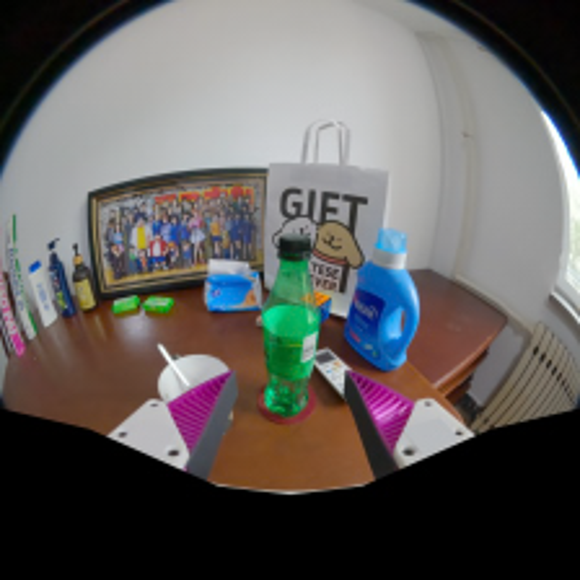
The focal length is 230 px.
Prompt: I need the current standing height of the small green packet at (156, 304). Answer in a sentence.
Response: It's 2.5 cm tall.

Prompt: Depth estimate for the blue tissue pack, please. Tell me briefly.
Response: Looks like 54.7 cm.

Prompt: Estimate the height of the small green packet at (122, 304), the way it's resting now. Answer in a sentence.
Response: It stands 2.4 cm high.

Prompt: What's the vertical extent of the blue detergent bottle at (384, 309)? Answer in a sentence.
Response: Its top is 23.2 cm up.

